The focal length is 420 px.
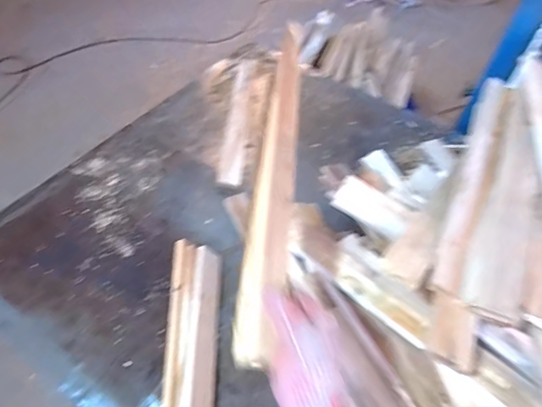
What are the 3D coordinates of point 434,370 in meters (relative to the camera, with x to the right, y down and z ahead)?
(0.217, 0.222, 0.553)

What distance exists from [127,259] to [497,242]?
2.036 feet

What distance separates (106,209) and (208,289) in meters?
0.301

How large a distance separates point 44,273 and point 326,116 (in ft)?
2.477

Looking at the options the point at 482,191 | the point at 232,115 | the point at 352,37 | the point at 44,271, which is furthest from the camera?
the point at 352,37

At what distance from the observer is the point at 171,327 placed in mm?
680

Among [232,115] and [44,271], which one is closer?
[44,271]

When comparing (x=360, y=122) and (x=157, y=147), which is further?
(x=360, y=122)

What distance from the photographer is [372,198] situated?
23.27 inches

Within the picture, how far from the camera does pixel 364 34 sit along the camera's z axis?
1.545 m

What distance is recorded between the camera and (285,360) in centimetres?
37.4

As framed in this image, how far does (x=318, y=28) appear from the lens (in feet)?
5.174

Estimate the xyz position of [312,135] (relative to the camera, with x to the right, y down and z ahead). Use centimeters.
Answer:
(10.5, -17.2, 105.8)

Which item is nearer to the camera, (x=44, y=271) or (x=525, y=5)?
(x=44, y=271)

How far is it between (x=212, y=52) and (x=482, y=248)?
219.8 cm

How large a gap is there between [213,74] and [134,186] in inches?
17.83

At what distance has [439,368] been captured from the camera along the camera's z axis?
549 mm

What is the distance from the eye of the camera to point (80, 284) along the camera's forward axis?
757 mm

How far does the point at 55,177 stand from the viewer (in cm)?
91.4

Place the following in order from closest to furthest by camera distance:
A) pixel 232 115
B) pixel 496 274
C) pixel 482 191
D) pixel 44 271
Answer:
pixel 496 274, pixel 482 191, pixel 44 271, pixel 232 115

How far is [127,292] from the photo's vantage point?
74.9 cm

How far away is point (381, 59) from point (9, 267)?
134.9 cm

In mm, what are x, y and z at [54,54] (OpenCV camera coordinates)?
(-1264, -868, 2437)
